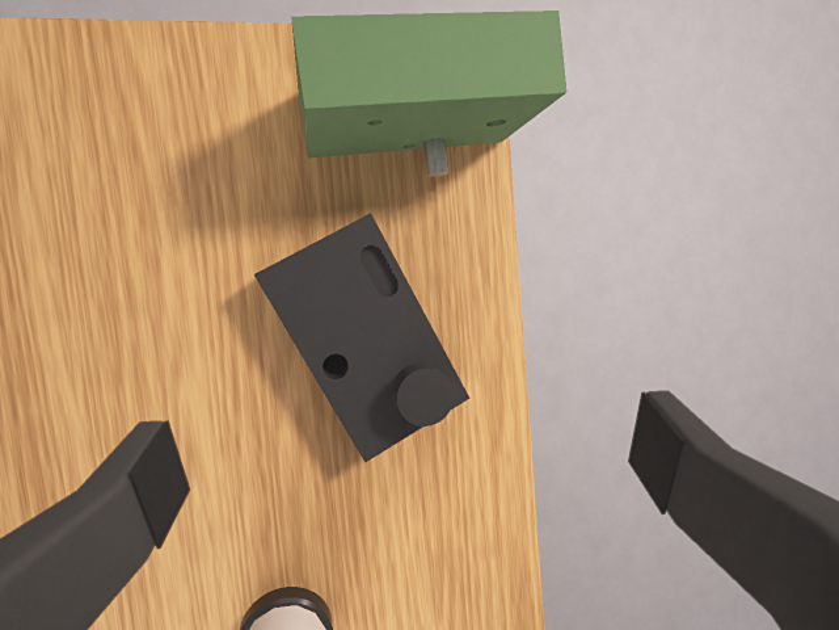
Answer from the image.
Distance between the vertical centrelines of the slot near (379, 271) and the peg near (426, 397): 116 mm
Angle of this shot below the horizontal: 77 deg
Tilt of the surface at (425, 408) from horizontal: 0 deg
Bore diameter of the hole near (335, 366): 23 mm
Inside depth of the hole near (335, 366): 23 mm
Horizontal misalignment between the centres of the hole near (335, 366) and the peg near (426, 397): 80 mm
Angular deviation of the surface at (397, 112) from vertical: 0 deg
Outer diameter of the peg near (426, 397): 51 mm
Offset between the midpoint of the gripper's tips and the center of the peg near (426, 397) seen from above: 96 mm
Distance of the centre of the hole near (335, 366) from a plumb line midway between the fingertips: 39 mm
